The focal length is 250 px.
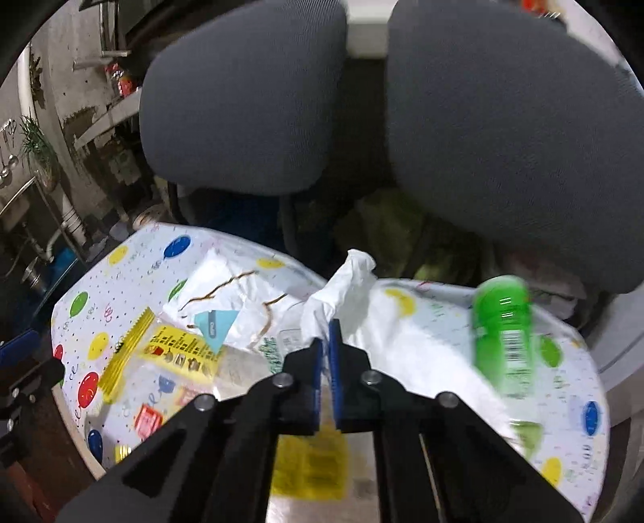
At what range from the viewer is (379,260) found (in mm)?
502

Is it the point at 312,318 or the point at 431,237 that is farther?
the point at 431,237

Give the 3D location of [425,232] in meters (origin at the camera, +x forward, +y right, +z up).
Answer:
(0.253, 0.114, 0.043)

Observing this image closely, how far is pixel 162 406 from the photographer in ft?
0.315

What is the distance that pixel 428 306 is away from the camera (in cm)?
24.7

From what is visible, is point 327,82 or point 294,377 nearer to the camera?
point 294,377

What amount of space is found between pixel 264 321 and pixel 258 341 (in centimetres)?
2.5

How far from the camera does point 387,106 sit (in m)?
0.184

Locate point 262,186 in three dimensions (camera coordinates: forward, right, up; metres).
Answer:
(0.275, -0.069, 0.101)

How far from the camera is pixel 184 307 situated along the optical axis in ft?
0.763

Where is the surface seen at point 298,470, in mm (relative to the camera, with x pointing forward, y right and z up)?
(98, -12, -103)

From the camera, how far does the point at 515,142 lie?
5.45 inches

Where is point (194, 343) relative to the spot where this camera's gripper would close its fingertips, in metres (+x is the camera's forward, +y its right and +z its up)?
(0.010, -0.082, -0.009)

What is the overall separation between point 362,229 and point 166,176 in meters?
0.401

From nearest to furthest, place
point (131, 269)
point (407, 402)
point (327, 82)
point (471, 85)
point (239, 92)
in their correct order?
point (407, 402) < point (471, 85) < point (327, 82) < point (239, 92) < point (131, 269)

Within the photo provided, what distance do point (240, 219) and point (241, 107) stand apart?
0.669 m

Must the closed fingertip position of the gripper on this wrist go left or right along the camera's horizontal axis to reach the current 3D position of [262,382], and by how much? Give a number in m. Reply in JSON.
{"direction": "left", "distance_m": 0.021}

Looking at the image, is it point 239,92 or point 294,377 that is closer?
point 294,377

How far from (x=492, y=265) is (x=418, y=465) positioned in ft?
1.613

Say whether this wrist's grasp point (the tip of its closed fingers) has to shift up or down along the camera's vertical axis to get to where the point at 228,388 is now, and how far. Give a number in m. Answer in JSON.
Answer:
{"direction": "down", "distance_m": 0.028}

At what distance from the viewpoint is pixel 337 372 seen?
0.278 ft

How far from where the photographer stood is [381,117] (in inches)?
8.22

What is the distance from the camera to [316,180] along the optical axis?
0.255 m

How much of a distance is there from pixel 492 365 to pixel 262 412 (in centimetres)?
18.2

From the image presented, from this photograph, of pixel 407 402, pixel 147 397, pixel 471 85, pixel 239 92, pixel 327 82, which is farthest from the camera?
pixel 239 92

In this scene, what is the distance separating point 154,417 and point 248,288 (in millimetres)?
177

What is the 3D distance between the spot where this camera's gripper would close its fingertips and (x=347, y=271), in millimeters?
49
